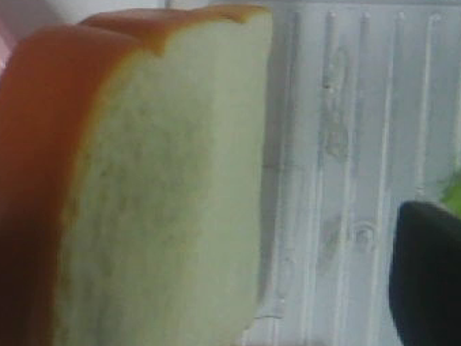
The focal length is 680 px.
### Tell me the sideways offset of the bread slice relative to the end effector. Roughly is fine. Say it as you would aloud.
Six millimetres left

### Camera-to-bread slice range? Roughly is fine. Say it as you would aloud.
One hundred twenty-four millimetres

